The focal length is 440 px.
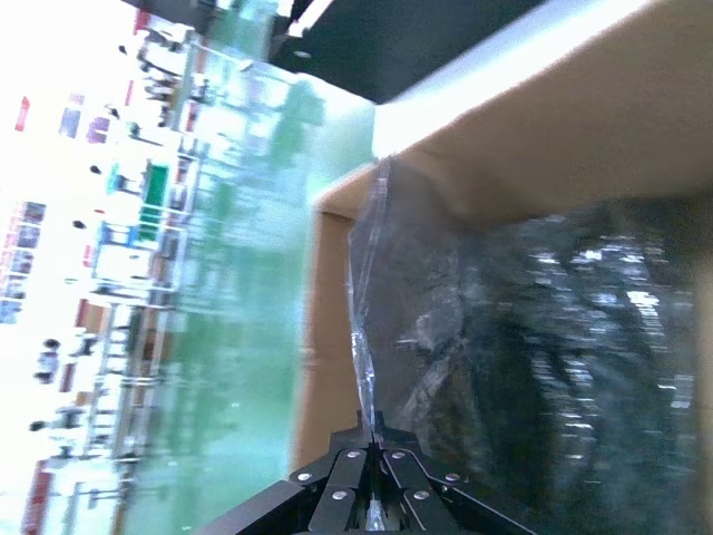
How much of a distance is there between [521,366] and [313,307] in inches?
5.67

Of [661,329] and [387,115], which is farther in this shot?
[387,115]

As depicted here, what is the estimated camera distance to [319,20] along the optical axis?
1.387 feet

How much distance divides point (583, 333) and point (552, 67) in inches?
6.53

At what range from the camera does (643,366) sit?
0.237 metres

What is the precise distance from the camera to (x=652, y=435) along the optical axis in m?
0.232

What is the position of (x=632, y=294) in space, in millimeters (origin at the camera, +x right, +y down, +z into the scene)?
(156, 16, 243)

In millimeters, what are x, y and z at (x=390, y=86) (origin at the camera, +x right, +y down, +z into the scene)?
(45, -216, 526)

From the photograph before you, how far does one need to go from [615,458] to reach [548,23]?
1.098 ft

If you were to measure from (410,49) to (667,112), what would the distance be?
1.083ft

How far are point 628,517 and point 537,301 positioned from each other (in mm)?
127

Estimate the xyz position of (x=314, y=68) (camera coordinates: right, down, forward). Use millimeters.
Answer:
(-45, -227, 502)

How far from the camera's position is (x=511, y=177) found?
0.242m

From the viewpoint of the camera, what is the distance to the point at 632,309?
242 millimetres

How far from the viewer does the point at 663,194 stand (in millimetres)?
243

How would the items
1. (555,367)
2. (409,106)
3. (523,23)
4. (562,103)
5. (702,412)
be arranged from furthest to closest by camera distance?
(409,106) → (523,23) → (555,367) → (702,412) → (562,103)

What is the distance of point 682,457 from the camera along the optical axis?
22.3 cm

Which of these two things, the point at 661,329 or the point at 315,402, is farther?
the point at 315,402

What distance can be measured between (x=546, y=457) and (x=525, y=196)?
16.2cm

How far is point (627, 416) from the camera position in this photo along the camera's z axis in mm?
240

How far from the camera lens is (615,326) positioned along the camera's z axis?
0.812 feet

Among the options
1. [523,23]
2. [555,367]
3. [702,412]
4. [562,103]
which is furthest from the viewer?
[523,23]
